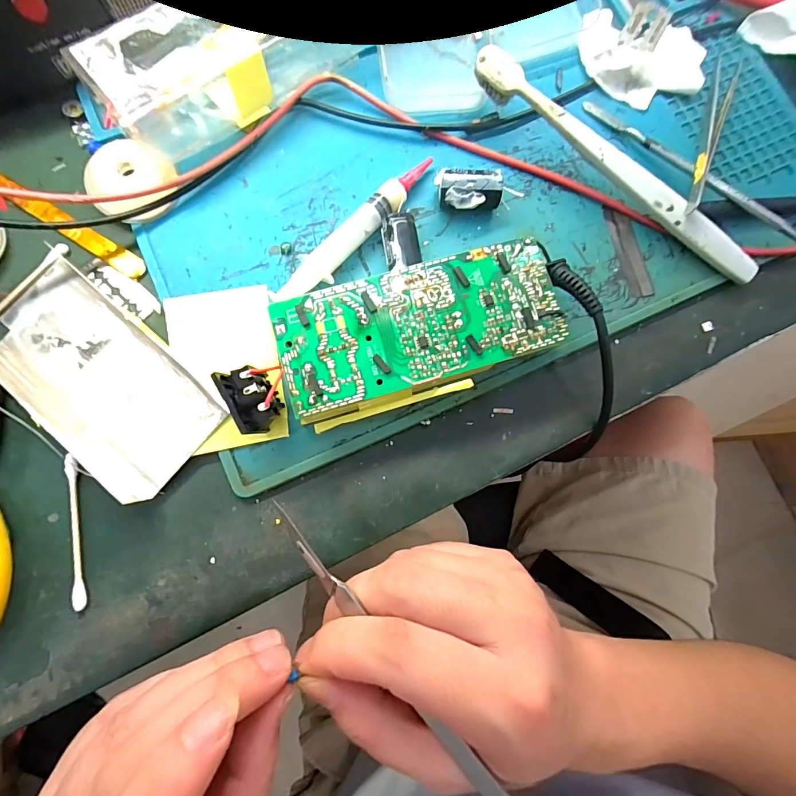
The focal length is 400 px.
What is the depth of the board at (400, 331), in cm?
19.9
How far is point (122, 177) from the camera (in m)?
0.203
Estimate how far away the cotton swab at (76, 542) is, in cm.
19.0
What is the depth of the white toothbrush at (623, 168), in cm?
21.7
